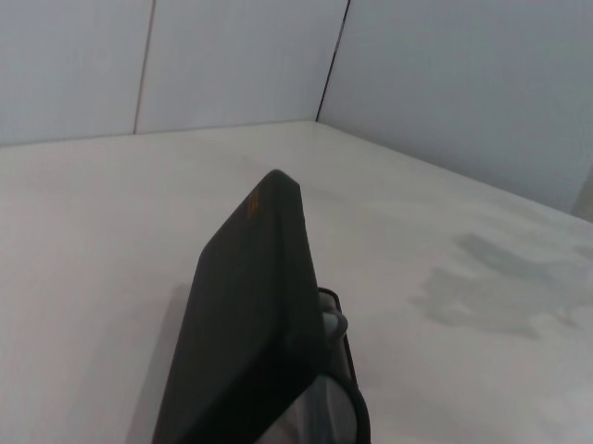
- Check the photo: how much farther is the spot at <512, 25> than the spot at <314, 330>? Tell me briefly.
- About 0.599 metres further away.
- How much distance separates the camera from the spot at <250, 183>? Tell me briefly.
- 0.518 metres.
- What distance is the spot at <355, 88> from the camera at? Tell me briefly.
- Depth: 0.870 metres.
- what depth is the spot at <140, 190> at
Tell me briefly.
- It's roughly 0.433 metres from the lens.
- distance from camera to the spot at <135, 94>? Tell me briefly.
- Close to 0.528 metres.
